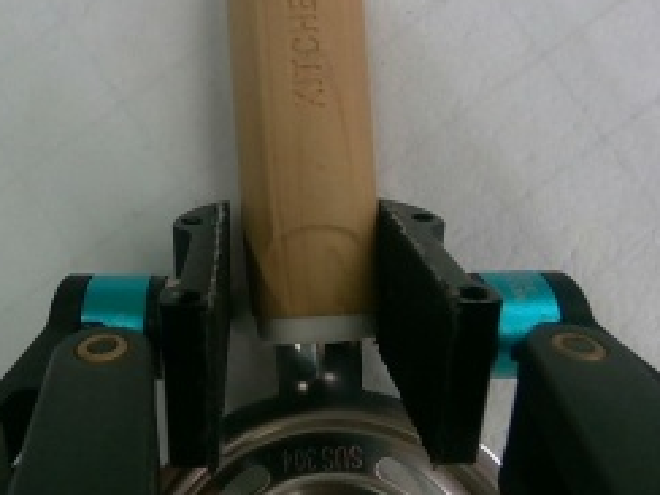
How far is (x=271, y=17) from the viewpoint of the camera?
0.296 ft

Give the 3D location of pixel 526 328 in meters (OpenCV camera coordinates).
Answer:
(0.024, 0.010, 0.077)

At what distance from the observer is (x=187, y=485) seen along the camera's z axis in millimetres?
84

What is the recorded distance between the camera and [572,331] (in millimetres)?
75

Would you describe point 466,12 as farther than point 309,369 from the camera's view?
Yes

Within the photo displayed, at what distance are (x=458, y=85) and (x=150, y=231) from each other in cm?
6.4

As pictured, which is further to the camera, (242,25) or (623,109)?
(623,109)

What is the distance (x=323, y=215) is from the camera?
3.55 inches

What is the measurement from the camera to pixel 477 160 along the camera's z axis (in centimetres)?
11.4

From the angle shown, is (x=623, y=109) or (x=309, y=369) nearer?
(x=309, y=369)

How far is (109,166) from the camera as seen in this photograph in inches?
4.07

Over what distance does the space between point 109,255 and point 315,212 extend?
0.04m

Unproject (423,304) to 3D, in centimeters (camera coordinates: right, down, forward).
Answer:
(1.2, 0.7, 7.9)

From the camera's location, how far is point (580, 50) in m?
0.12

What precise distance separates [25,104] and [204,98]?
3.3 cm

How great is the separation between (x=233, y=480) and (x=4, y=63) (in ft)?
0.28

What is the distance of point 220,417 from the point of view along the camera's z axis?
7.4cm
